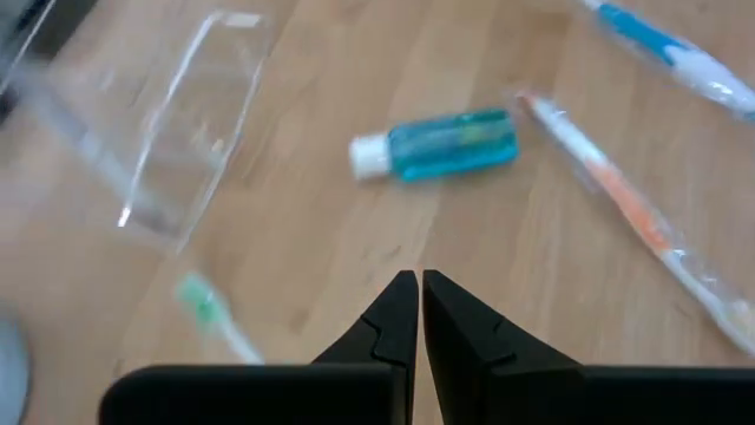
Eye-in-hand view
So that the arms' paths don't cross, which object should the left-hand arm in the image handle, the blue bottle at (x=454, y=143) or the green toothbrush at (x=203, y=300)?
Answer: the green toothbrush
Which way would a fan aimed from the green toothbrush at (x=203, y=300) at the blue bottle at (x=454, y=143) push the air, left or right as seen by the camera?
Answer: right
